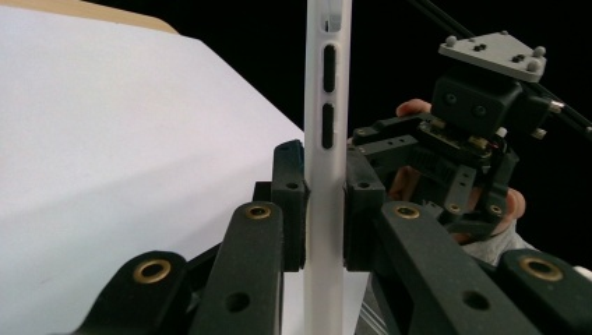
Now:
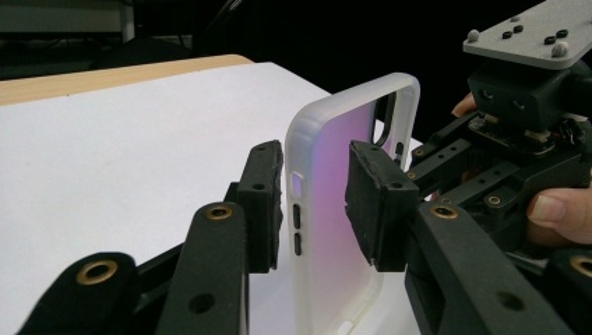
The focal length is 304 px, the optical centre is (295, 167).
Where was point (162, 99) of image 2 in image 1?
[64, 42]
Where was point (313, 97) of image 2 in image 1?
[239, 89]
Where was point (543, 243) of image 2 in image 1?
hidden
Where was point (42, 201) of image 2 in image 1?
out of view
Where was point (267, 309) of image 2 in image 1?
hidden
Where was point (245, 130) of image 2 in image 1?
[166, 104]
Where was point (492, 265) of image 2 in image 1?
on the gripper
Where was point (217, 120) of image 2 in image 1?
[134, 85]
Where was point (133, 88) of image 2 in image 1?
[21, 15]
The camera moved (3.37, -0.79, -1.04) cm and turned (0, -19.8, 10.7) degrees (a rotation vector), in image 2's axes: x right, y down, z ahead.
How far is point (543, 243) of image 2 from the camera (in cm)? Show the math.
In image 1: hidden, so can't triangulate
Depth: about 20.3 cm
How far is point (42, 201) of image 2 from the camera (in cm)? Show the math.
In image 1: out of view, so can't triangulate
Depth: about 25.3 cm
